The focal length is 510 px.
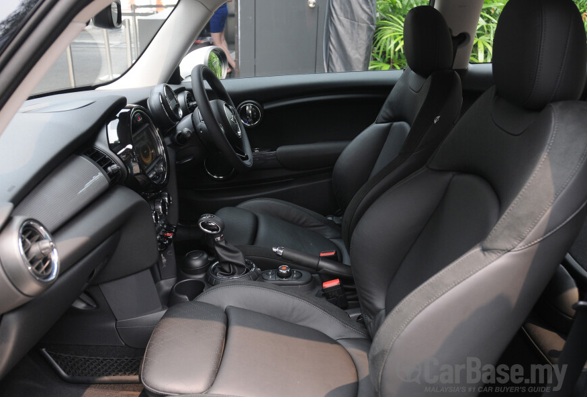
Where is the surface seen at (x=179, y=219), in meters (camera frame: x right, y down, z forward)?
(-0.52, 0.10, 2.34)

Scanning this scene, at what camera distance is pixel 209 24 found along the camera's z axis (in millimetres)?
2306

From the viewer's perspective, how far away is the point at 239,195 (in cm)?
244

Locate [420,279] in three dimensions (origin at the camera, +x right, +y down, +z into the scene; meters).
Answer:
(0.29, 0.19, 1.18)

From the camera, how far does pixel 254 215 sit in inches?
79.4

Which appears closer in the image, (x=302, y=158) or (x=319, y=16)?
(x=302, y=158)

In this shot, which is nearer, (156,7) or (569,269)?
(569,269)

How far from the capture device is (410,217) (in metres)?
1.29

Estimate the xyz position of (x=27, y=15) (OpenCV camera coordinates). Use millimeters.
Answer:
(-393, -271, 752)

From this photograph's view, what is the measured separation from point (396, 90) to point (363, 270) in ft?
3.05

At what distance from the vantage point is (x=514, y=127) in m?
1.01

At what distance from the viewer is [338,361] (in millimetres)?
1169

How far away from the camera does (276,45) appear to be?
3803 millimetres

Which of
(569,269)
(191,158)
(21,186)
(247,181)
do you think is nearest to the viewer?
(21,186)

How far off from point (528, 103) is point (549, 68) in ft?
0.24

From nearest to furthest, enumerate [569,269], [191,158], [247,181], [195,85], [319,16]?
1. [569,269]
2. [195,85]
3. [191,158]
4. [247,181]
5. [319,16]

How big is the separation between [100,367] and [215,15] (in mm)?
1599

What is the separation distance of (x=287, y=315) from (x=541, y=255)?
0.68 meters

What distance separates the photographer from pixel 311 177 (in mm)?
2559

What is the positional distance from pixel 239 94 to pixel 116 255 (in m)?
1.32

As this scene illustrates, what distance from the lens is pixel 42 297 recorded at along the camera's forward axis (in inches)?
41.3

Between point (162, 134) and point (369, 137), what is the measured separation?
2.68ft

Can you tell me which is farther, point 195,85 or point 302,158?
point 302,158
